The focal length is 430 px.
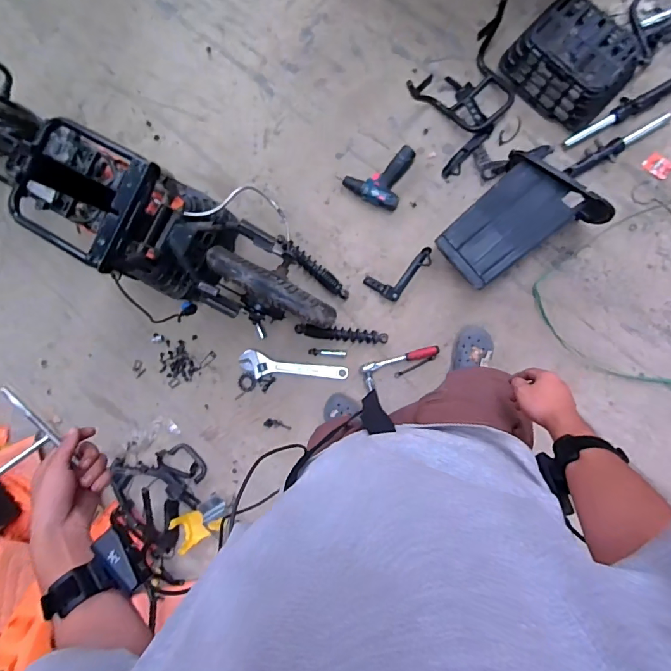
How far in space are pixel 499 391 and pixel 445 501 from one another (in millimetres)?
421

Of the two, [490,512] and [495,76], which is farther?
[495,76]

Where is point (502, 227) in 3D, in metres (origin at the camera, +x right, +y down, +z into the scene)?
(0.425, -0.275, 1.096)

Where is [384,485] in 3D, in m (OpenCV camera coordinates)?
(0.040, 0.123, 0.352)

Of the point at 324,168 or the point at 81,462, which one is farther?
the point at 324,168

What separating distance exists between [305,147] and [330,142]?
0.079 meters

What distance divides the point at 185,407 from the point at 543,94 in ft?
4.589

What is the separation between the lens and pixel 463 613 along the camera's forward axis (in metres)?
0.217

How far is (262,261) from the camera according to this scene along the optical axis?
138.4 centimetres

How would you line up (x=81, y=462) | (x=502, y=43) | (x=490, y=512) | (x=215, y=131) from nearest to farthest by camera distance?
(x=490, y=512), (x=81, y=462), (x=502, y=43), (x=215, y=131)

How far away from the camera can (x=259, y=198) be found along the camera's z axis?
4.499 feet

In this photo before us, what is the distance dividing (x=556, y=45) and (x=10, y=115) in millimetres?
1522

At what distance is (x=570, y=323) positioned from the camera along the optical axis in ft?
4.101

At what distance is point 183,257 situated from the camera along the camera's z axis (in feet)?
3.636

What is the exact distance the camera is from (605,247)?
1.218m

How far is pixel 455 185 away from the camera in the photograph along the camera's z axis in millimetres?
1279

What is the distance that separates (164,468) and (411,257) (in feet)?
3.365

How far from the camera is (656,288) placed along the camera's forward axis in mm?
1203

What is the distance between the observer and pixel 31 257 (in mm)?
1383

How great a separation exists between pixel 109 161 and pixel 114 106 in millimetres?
408

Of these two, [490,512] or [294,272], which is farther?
[294,272]

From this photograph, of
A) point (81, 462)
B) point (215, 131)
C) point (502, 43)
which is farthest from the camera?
point (215, 131)

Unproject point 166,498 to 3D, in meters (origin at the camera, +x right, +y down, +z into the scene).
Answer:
(-0.538, 0.518, 1.368)
